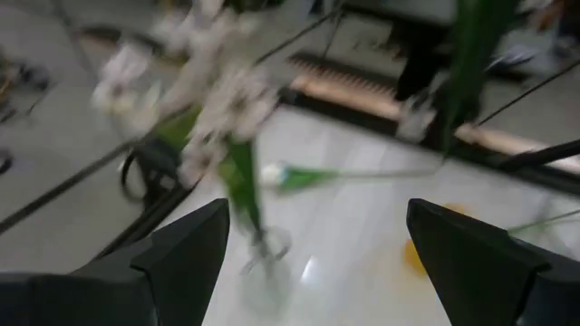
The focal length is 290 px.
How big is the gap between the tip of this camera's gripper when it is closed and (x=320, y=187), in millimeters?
401

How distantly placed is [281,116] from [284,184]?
9.20 inches

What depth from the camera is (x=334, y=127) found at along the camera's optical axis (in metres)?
0.66

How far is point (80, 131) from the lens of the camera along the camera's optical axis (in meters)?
1.93

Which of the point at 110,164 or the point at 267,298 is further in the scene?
the point at 110,164

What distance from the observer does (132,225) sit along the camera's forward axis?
394 mm

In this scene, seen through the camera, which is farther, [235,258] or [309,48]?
[309,48]

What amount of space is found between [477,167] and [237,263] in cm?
51.7

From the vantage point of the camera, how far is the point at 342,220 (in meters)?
0.46

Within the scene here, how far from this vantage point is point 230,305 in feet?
1.12

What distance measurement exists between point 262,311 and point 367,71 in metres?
3.15

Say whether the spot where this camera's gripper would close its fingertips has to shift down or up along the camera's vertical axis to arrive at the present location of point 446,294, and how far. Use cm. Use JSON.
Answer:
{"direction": "down", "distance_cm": 1.9}

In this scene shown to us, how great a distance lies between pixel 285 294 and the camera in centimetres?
35.9

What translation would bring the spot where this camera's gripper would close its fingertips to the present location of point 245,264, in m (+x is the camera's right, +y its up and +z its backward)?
(-0.072, -0.110, -0.274)

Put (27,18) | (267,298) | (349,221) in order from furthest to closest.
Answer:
(27,18) → (349,221) → (267,298)

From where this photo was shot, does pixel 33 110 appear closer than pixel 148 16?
Yes

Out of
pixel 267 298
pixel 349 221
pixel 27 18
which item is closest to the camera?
pixel 267 298

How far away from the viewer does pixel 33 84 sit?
2.32 metres

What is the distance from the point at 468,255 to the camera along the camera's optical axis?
0.245 ft

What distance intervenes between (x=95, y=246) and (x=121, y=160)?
608mm

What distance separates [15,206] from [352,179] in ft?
5.70

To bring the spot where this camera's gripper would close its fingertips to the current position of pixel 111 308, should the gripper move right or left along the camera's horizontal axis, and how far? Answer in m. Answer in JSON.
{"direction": "left", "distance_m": 0.040}

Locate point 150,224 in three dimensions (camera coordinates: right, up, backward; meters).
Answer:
(-0.196, -0.080, -0.404)

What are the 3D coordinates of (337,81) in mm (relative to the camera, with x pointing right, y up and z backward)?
(441, 831, -2871)

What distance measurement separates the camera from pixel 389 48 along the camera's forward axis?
12.310 feet

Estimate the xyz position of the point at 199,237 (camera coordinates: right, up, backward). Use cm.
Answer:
(-2.5, -2.0, -8.1)

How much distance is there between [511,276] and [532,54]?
126.9cm
